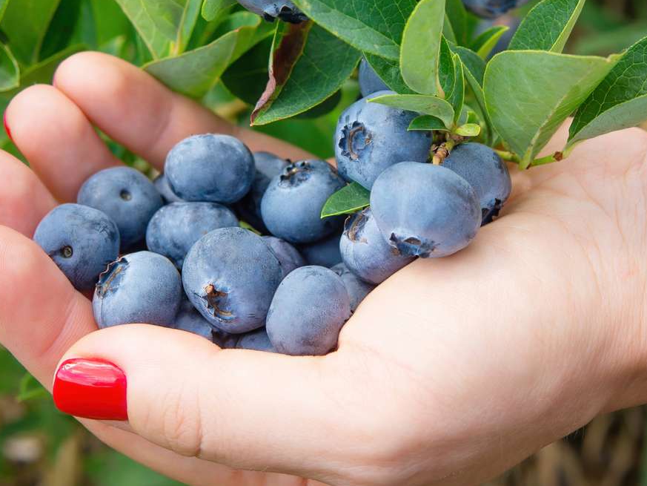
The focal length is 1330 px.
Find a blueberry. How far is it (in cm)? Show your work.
Location: (425, 209)
Opposite edges: (371, 191), (479, 226)
Apparent size = sqrt((479 - 371)^2 + (226 - 191)^2) = 114 px
True size: about 1.7 cm
Distance = focal length * true size / apparent size = 1330 * 1.7 / 114 = 19.8 cm
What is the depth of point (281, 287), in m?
0.206
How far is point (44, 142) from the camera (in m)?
0.240
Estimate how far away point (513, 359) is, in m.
0.198
